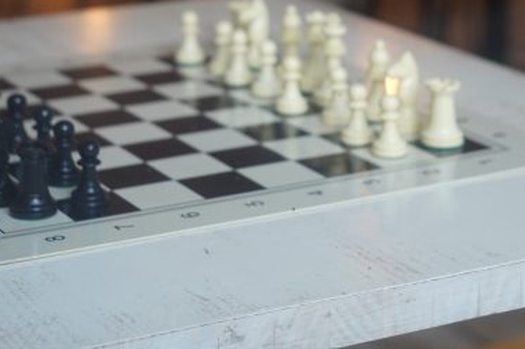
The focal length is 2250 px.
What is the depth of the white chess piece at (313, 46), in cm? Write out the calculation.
Edge pixels: (317, 10), (311, 92)
Actual size ≈ 6.9 cm
Size in the image = √((317 - 311)² + (92 - 10)²) = 82 px
Distance from the camera = focal length × actual size / size in the image = 2250 × 6.9 / 82 = 189.3 cm
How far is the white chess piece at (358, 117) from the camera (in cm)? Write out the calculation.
Edge pixels: (357, 83), (357, 147)
Actual size ≈ 4.8 cm
Size in the image = 147 - 83 = 64 px
Distance from the camera = focal length × actual size / size in the image = 2250 × 4.8 / 64 = 168.8 cm
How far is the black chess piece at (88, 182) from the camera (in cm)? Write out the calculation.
Edge pixels: (88, 140), (88, 219)
Actual size ≈ 5.3 cm
Size in the image = 219 - 140 = 79 px
Distance from the camera = focal length × actual size / size in the image = 2250 × 5.3 / 79 = 150.9 cm
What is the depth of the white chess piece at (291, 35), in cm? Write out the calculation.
Edge pixels: (291, 4), (291, 54)
Actual size ≈ 4.4 cm
Size in the image = 54 - 4 = 50 px
Distance from the camera = focal length × actual size / size in the image = 2250 × 4.4 / 50 = 198.0 cm
